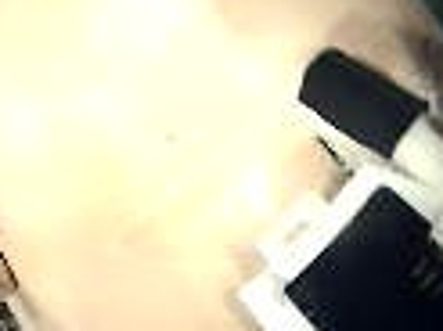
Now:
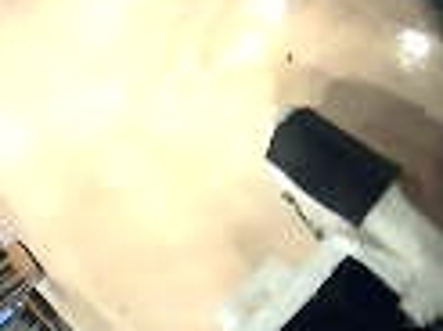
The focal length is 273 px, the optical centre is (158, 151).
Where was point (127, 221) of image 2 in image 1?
[193, 280]
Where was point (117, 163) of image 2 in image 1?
[216, 204]
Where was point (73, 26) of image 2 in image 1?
out of view
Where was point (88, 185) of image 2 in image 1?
[139, 219]
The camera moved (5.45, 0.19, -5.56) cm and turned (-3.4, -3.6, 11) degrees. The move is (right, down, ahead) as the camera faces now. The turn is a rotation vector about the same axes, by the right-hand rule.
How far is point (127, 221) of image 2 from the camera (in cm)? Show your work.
Same point in image 1: (193, 280)
Lens distortion: too large to triangulate
Depth ~ 17.7 cm
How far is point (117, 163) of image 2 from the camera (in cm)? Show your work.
Same point in image 1: (216, 204)
Lens distortion: small
Corrected for the turn = (216, 204) rotated by (3.4, 3.6, -11) degrees = (241, 174)
Disparity in x = 241 - 117 = 124 px
Pixels from centre = 241 - 158 = 83 px
Depth = (focal length * move right - pixels from centre * move ahead) / disparity = (273 * 5.45 - 83 * (-5.56)) / 124 = (1487.85 - (-461.48)) / 124 = 1949.33 / 124 = 15.7 cm
